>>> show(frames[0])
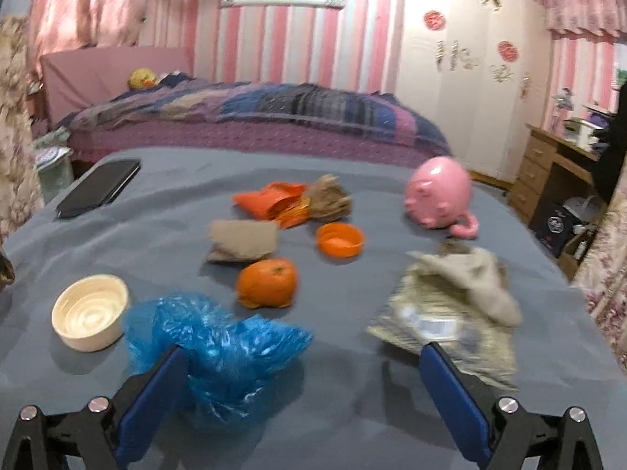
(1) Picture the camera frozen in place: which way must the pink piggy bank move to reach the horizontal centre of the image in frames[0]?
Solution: left
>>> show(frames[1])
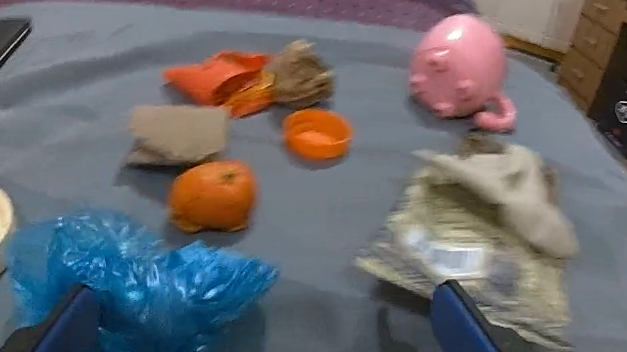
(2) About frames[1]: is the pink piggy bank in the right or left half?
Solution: right
